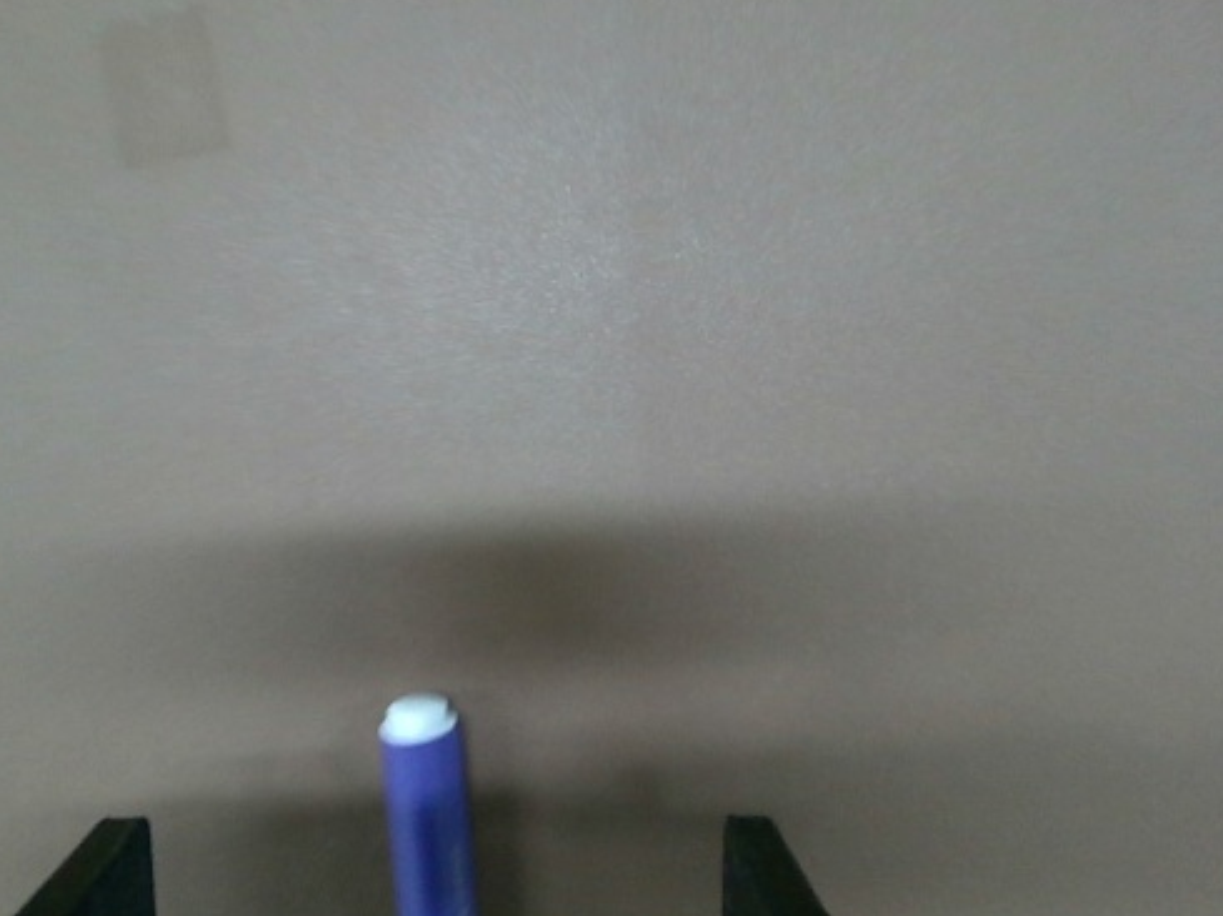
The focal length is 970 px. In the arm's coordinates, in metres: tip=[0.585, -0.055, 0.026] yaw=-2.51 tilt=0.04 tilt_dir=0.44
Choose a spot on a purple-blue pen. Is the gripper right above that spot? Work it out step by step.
Purple-blue pen: at (423, 744)
Spot straight below the gripper: (454, 779)
Gap right in the picture ≈ -0.006 m
Gap up in the picture ≈ 0.007 m
Picture right, in the arm's axes = (cos(yaw), sin(yaw)) = (cos(-2.51), sin(-2.51)) = (-0.807, -0.590)
Picture up, in the arm's axes = (-sin(yaw), cos(yaw)) = (0.590, -0.807)
Move = gap right × picture right + gap up × picture up = -0.006 × (-0.807, -0.590) + 0.007 × (0.590, -0.807) = (0.009, -0.002) m
Target = tip + move = (0.585, -0.055) + (0.009, -0.002) = (0.594, -0.057) m
Distance to move = √(0.009² + (-0.002)²) = 0.009 m
Lined up (within 0.02 m)? 0.009 < 0.02, so yes
